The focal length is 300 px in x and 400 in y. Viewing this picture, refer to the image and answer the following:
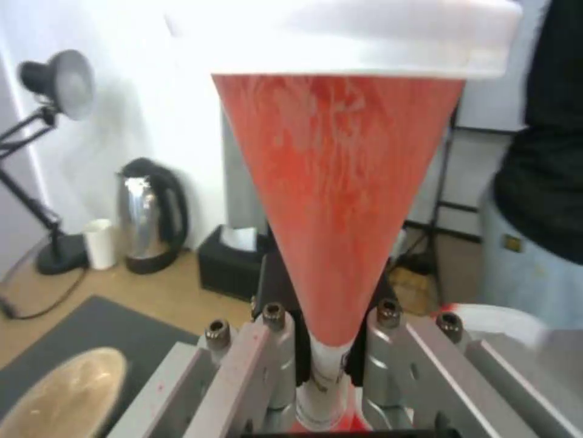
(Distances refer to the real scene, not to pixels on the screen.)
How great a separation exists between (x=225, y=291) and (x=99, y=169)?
577 mm

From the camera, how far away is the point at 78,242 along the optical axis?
918 millimetres

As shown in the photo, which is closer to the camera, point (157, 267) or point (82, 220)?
point (157, 267)

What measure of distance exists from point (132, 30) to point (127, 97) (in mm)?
146

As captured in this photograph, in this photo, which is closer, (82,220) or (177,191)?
(177,191)

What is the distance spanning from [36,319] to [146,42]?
58.5 cm

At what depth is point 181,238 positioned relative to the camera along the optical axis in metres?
0.868

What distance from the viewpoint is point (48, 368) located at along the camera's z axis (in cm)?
61.7

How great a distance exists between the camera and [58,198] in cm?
112.6

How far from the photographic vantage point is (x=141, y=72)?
0.813m

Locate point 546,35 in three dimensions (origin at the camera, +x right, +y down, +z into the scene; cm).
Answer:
(57.9, -32.0, 67.4)

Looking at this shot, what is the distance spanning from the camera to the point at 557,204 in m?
0.705

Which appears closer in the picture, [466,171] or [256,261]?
[256,261]

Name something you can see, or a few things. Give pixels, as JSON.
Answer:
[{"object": "cup", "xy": [337, 201]}]

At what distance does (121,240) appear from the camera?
33.05 inches

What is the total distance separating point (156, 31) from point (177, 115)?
0.163 meters

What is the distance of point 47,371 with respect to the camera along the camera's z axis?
0.612m

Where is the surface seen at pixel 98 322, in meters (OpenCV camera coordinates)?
(-0.470, 0.181, 0.716)
